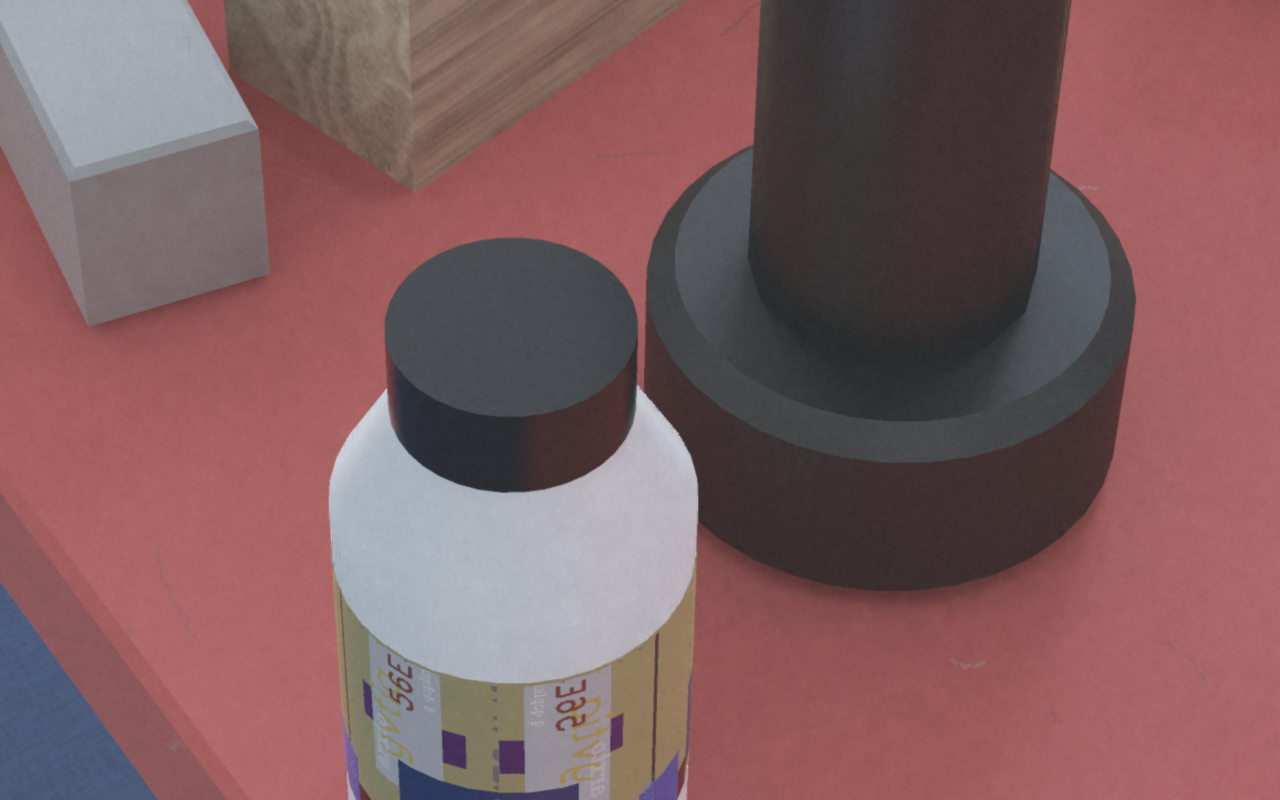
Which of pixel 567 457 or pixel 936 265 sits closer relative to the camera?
pixel 567 457

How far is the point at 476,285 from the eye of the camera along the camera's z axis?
44.2 centimetres

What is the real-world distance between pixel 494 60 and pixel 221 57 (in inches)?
2.06

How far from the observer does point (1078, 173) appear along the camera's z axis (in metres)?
0.598

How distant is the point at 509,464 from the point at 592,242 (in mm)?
156

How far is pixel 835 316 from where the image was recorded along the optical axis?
0.514 m

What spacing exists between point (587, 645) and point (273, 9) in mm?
179

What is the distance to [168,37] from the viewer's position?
567mm

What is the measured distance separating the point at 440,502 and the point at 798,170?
0.287ft

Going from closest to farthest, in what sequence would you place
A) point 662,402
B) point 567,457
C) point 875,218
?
point 567,457 < point 875,218 < point 662,402

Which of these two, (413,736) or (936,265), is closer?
(413,736)

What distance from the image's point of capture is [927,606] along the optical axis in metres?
0.533

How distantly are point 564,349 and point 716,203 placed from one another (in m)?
0.110

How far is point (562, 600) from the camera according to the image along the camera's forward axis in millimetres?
442

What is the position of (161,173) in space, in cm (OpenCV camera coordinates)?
(-7.1, -3.4, 55.3)

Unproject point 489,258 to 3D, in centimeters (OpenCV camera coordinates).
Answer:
(-1.8, -1.7, 44.5)

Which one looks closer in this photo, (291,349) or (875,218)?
(875,218)

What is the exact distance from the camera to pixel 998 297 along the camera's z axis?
51.5cm

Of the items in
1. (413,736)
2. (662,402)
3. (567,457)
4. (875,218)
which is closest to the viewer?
(567,457)

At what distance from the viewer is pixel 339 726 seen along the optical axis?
51.7cm

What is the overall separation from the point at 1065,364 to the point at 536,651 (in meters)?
0.108

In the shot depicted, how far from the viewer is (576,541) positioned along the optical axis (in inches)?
17.35

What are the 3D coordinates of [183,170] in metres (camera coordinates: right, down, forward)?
(-0.068, -0.034, 0.555)
